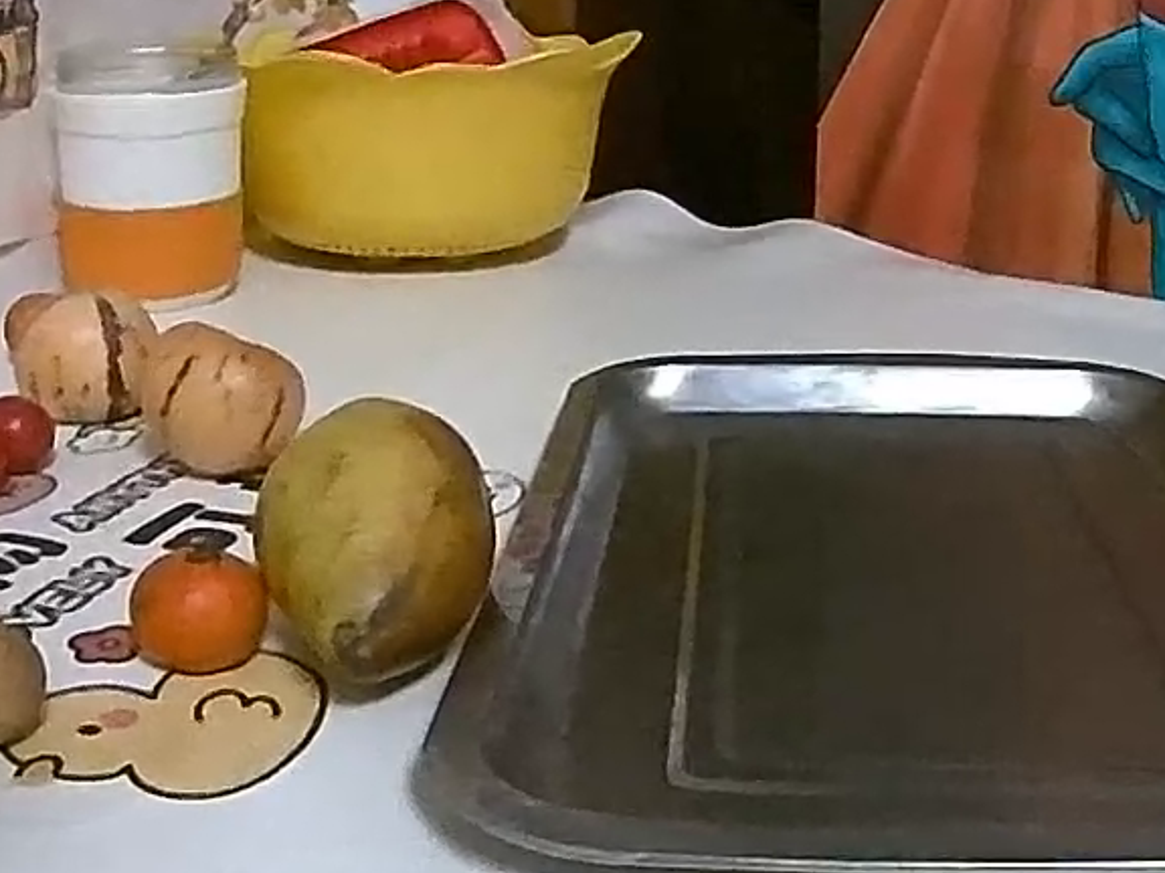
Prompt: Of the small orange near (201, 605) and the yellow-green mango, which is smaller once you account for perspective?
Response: The small orange.

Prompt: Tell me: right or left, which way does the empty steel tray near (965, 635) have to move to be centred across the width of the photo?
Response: Left.

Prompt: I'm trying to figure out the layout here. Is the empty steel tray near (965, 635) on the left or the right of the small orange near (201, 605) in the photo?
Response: Right.

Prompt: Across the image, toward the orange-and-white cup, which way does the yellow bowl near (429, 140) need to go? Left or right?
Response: Left.

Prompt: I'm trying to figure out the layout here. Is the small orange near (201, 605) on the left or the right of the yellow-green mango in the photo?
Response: Left.

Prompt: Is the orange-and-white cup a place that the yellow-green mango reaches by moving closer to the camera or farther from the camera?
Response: Farther.

